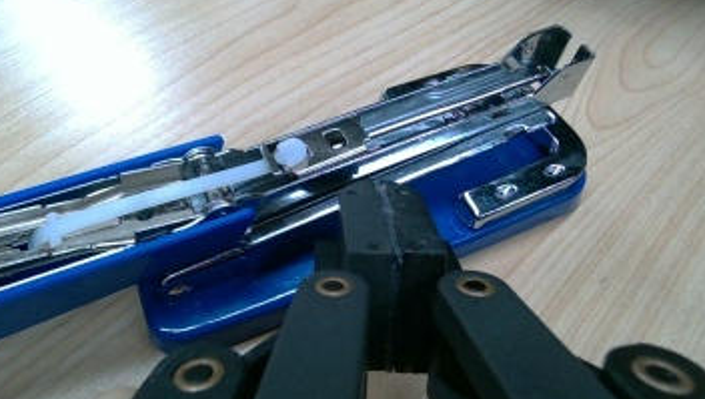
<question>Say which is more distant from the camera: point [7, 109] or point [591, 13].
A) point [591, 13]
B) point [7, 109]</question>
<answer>A) point [591, 13]</answer>
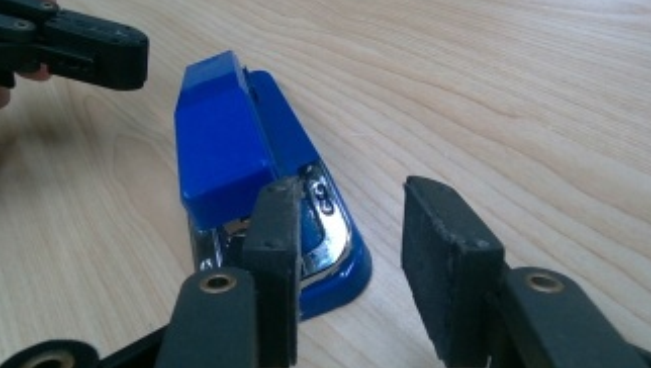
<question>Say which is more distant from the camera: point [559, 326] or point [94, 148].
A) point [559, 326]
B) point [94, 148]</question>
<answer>B) point [94, 148]</answer>
